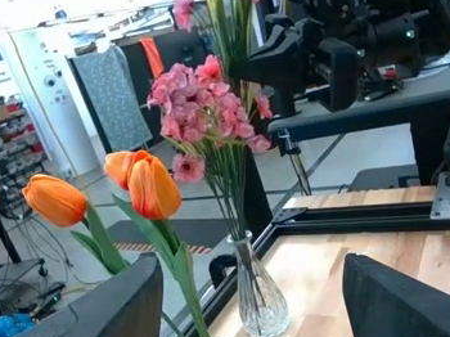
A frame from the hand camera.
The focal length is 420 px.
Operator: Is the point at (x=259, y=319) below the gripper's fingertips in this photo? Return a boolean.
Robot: True.
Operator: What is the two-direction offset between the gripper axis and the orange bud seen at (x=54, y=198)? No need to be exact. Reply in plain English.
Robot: To line the gripper up with the orange bud seen at (x=54, y=198) in its own frame, it should move 127 mm to the left and 47 mm down.
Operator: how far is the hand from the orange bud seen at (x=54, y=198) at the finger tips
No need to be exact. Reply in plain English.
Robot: Distance from the fingertips to the orange bud seen at (x=54, y=198): 227 mm.
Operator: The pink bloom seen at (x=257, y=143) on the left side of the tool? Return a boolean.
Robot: False
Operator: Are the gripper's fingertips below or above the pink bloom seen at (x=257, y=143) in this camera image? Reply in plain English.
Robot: In the camera image, the gripper's fingertips are below the pink bloom seen at (x=257, y=143).
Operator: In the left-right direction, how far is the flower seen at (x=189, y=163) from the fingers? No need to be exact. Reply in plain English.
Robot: The left-right offset of the flower seen at (x=189, y=163) with respect to the end effector is 39 mm to the left.
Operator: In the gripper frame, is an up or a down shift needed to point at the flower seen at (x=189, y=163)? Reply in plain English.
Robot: In the gripper's frame, the vertical direction toward the flower seen at (x=189, y=163) is down.
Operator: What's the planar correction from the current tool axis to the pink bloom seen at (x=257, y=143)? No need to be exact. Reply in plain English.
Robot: The sideways and vertical offset from the gripper's axis to the pink bloom seen at (x=257, y=143) is 30 mm to the right and 37 mm down.
